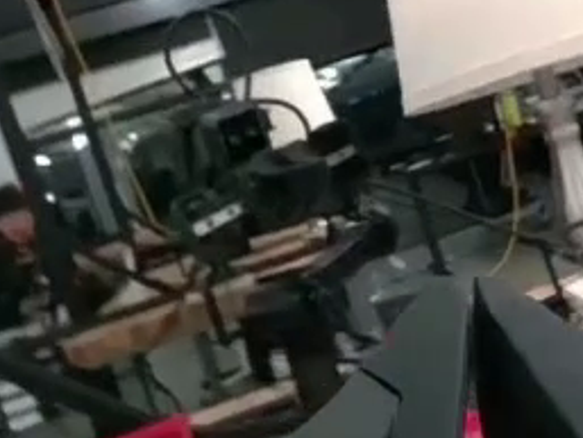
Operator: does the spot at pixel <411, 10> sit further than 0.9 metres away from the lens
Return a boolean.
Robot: False
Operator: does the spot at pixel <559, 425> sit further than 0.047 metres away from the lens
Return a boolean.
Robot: True
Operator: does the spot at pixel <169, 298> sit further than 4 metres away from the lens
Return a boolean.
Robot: False
